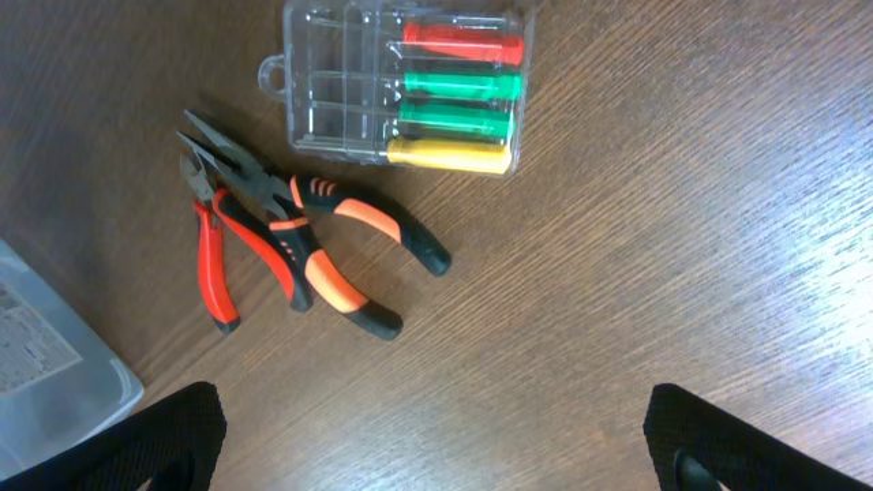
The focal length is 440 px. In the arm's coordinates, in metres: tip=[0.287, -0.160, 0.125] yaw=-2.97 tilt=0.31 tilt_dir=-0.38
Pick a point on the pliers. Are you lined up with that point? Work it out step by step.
Pliers: pixel (287, 197)
Spot straight below the gripper: (505, 244)
Offset right in the image ≈ -0.113 m
Offset up in the image ≈ 0.020 m
Image right, in the arm's axes = (cos(yaw), sin(yaw)) = (cos(-2.97), sin(-2.97)) = (-0.985, -0.171)
Image up, in the arm's axes = (-sin(yaw), cos(yaw)) = (0.171, -0.985)
Move = offset right × image right + offset up × image up = -0.113 × (-0.985, -0.171) + 0.020 × (0.171, -0.985) = (0.115, 0.000) m
Target = tip + move = (0.287, -0.160) + (0.115, 0.000) = (0.402, -0.160) m
Distance to move = √(0.115² + 0.000²) = 0.115 m
Lined up (within 0.02 m)? 0.115 ≥ 0.02, so no
